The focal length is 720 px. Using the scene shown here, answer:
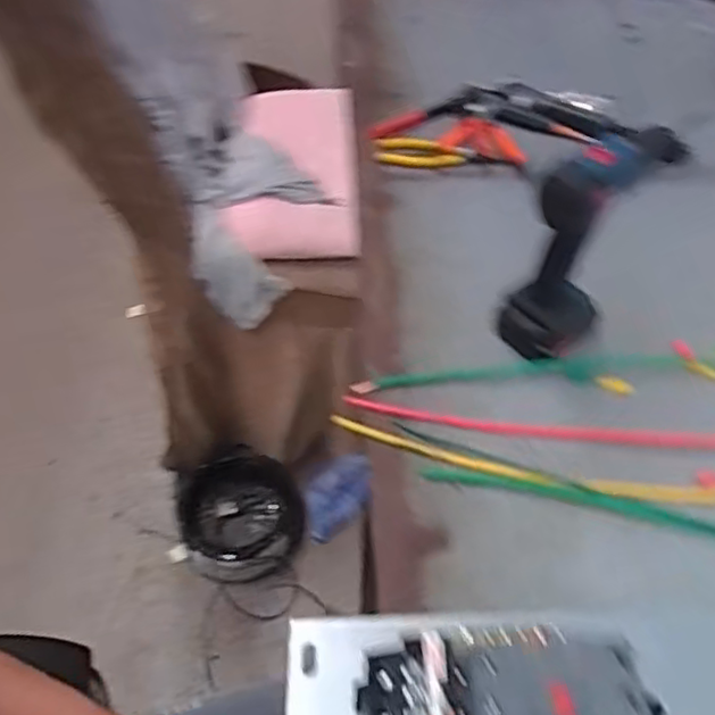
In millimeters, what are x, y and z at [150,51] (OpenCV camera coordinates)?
(-280, -414, 939)

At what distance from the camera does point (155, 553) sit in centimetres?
122.7

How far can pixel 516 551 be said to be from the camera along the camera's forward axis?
0.568 meters

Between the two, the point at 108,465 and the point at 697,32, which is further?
the point at 108,465

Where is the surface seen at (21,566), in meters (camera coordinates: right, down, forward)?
(-0.523, 0.318, 1.213)

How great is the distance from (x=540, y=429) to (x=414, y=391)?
4.57 inches

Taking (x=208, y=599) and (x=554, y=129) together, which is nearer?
(x=554, y=129)

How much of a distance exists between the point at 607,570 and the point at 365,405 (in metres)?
0.232

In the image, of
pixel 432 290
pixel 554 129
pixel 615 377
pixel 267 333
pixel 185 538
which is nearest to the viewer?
pixel 615 377

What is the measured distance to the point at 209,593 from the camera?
1178 millimetres

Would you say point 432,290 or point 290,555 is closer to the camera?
point 432,290

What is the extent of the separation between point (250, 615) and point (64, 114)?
2.544ft

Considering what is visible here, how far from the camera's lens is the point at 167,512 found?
4.108 ft

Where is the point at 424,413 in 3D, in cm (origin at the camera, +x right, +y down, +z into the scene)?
(6.0, 4.7, 64.7)

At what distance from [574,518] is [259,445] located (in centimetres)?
73.4

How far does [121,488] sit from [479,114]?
0.857 m

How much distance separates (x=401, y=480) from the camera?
60.8cm

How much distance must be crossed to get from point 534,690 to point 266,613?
826 millimetres

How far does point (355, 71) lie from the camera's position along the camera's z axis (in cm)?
102.6

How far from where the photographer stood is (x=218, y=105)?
1.079m

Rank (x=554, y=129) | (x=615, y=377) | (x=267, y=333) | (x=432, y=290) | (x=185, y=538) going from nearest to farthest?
(x=615, y=377), (x=432, y=290), (x=554, y=129), (x=267, y=333), (x=185, y=538)

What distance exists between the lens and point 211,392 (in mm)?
1157

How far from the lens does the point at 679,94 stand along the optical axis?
3.410ft
